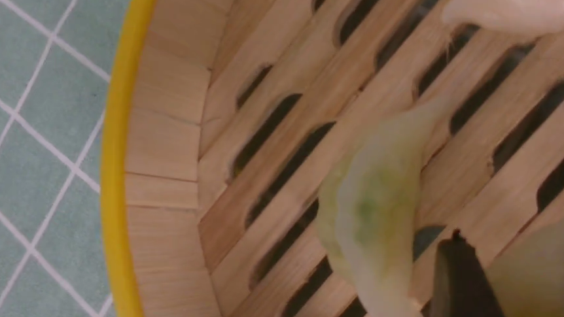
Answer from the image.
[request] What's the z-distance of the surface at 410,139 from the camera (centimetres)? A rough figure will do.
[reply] I'd say 16 cm.
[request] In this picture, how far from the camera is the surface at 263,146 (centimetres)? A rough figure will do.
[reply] Approximately 19 cm.
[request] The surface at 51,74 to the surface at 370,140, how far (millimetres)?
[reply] 176 mm
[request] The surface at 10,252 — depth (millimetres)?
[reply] The depth is 272 mm.
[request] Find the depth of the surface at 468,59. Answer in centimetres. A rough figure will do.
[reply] I'd estimate 16 cm.
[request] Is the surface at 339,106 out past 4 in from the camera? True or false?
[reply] True.
